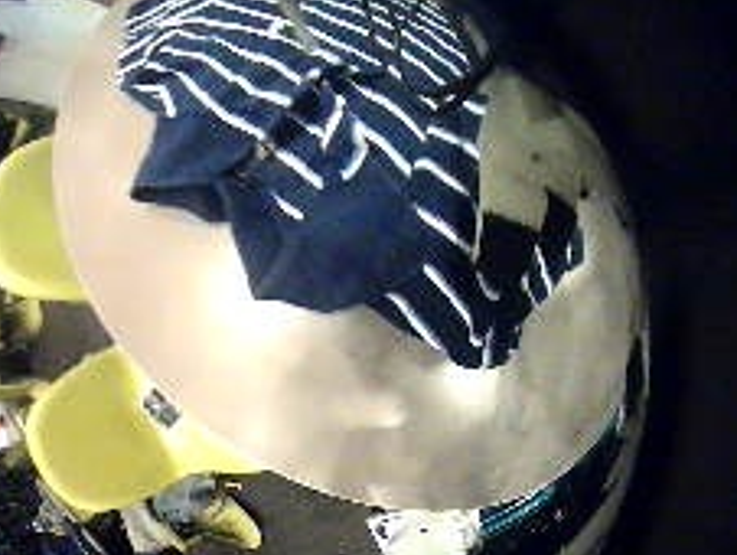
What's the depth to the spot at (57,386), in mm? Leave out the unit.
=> 199
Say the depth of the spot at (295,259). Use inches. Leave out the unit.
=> 5.5
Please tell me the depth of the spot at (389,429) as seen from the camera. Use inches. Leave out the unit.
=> 6.8
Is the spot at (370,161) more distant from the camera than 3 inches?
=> Yes.
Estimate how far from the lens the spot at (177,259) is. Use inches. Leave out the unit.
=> 6.5
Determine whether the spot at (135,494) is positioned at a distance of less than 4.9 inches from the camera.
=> No.
